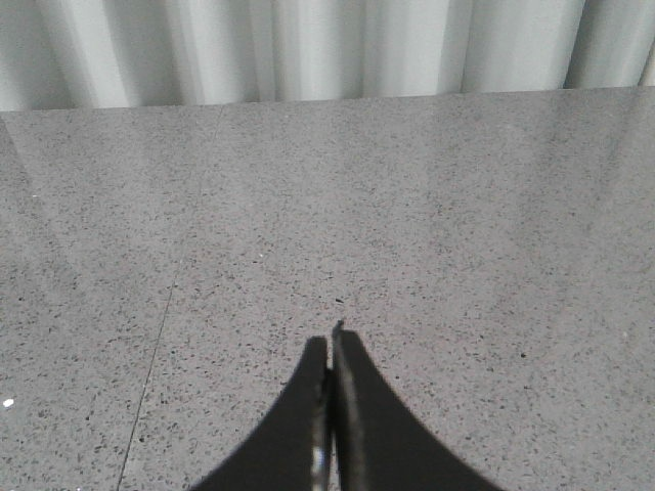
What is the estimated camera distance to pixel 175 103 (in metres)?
0.673

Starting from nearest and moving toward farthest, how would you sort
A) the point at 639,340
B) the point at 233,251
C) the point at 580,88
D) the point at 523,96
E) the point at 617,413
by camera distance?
the point at 617,413
the point at 639,340
the point at 233,251
the point at 523,96
the point at 580,88

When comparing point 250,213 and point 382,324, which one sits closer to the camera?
point 382,324

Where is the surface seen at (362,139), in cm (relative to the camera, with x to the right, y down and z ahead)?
(4.3, -10.5, 56.4)

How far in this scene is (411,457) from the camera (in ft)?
0.221

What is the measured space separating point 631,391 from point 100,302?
1.168ft

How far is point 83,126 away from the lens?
59.9 centimetres

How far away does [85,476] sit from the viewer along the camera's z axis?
10.59 inches

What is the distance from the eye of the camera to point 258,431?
0.076 meters

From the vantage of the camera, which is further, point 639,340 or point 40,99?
point 40,99

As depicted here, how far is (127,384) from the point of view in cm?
31.4

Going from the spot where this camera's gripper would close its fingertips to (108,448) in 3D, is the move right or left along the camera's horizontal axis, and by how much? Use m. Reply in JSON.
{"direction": "left", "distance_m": 0.122}

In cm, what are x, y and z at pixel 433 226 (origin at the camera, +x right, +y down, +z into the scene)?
(9.4, -0.6, 43.6)

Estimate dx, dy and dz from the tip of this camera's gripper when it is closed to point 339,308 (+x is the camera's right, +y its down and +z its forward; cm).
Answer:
(0.8, 2.2, 24.4)

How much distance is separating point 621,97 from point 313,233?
0.471m

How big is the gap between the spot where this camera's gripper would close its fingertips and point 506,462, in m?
0.203

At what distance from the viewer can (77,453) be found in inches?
10.98

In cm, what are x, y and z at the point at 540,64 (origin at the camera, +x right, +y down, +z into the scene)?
(27.7, -21.6, 64.9)

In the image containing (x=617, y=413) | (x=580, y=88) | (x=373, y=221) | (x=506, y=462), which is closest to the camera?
(x=506, y=462)

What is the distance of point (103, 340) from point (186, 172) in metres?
0.218

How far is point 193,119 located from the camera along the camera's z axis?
61.1cm

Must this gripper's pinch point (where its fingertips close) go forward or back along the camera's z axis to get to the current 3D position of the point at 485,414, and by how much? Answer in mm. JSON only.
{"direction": "forward", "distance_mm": 178}

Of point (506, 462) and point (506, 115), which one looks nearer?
point (506, 462)

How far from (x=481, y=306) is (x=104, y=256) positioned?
0.970ft

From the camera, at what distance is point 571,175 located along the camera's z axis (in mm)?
497

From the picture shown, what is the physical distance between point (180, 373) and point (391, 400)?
0.263 meters

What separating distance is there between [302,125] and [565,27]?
0.348 meters
